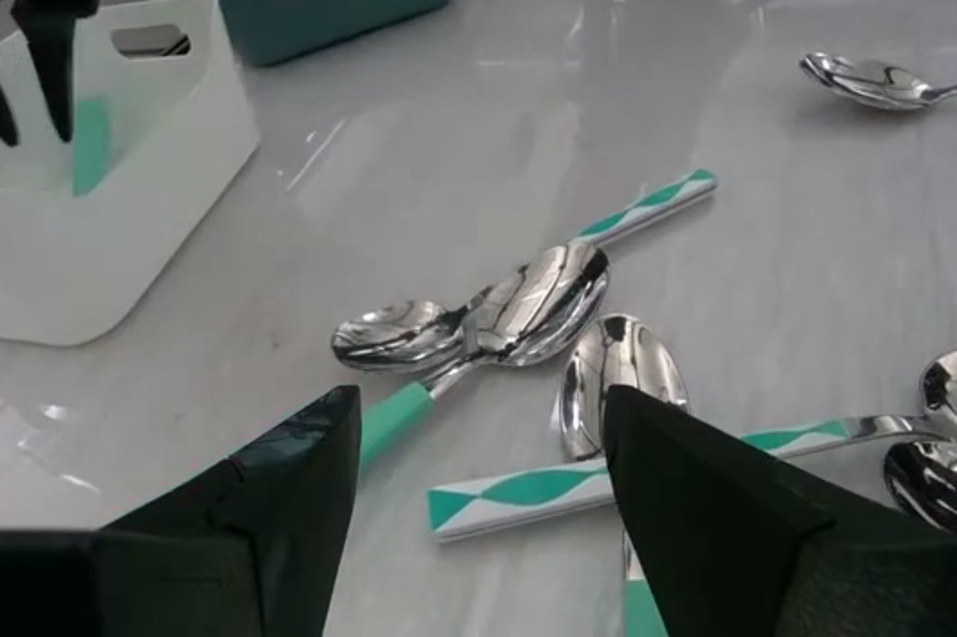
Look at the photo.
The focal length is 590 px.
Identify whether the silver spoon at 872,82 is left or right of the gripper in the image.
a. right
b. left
a
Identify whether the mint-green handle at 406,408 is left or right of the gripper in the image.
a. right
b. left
b
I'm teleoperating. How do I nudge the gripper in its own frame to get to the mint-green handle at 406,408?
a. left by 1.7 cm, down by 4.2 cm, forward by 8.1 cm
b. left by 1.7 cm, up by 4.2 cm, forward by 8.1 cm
a
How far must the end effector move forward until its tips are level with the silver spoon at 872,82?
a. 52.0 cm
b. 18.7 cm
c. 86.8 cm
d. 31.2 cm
b
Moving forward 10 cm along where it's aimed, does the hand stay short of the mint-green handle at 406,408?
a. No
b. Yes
a
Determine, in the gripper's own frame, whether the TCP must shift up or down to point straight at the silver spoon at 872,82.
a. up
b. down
a
